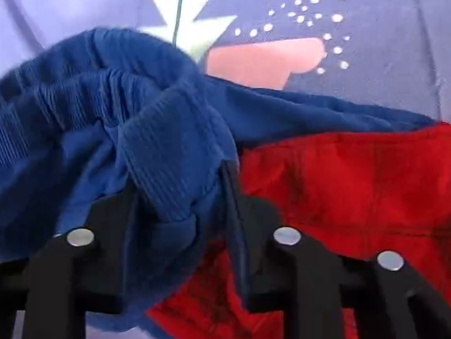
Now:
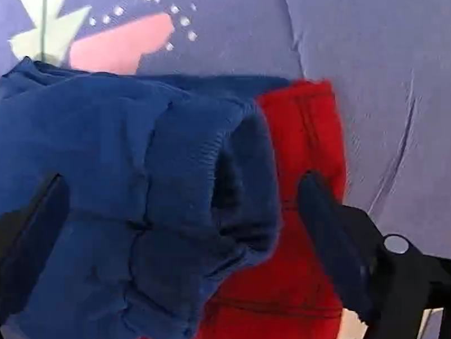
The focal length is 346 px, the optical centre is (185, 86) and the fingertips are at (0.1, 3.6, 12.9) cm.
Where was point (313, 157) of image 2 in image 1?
out of view
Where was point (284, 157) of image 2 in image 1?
[432, 188]
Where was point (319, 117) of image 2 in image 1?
out of view
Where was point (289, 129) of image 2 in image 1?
[439, 163]
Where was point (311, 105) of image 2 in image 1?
out of view
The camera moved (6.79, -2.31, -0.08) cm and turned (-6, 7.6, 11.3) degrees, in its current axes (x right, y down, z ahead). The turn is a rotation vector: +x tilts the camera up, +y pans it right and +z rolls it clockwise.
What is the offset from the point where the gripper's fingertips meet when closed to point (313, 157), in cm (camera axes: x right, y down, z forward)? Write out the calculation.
Same point in image 1: out of view, so can't triangulate
Estimated depth: about 15.8 cm
Right of the camera: about 6.2 cm
Down from the camera: about 3.4 cm
From the fingertips = (right, down, depth) - fingertips = (6.2, 3.4, 15.8) - (0.1, 3.6, 12.9) = (6.1, -0.2, 2.9) cm
If I closed now, would that point be between the fingertips? no
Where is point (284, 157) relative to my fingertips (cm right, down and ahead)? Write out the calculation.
Same point in image 1: (432, 188)
Lens distortion: too large to triangulate
Estimated depth: about 16.1 cm
Right of the camera: about 4.8 cm
Down from the camera: about 3.4 cm
From the fingertips = (right, down, depth) - fingertips = (4.8, 3.4, 16.1) - (0.1, 3.6, 12.9) = (4.7, -0.2, 3.2) cm
If I closed now, would that point be between the fingertips? no
